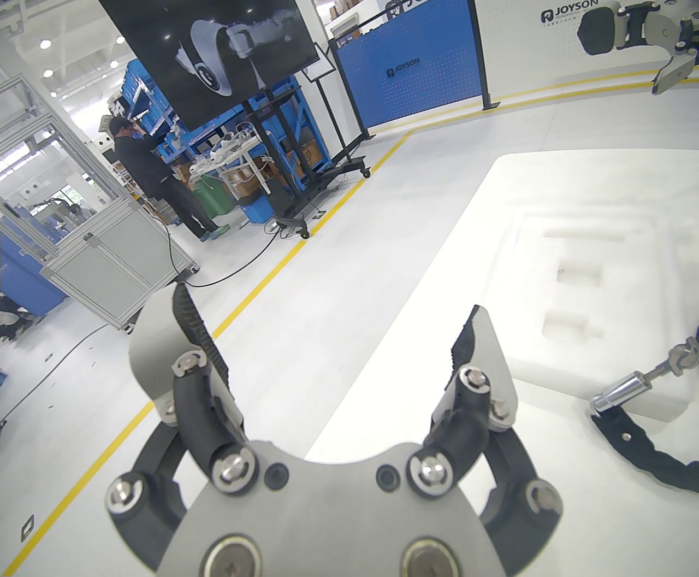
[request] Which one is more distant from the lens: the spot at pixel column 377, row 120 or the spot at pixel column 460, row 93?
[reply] The spot at pixel column 377, row 120.
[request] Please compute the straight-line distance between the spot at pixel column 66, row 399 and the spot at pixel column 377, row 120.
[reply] Roughly 4.4 m.
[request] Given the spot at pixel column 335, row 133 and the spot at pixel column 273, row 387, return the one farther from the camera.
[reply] The spot at pixel column 335, row 133.
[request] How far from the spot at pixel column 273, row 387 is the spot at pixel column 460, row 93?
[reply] Roughly 3.3 m.
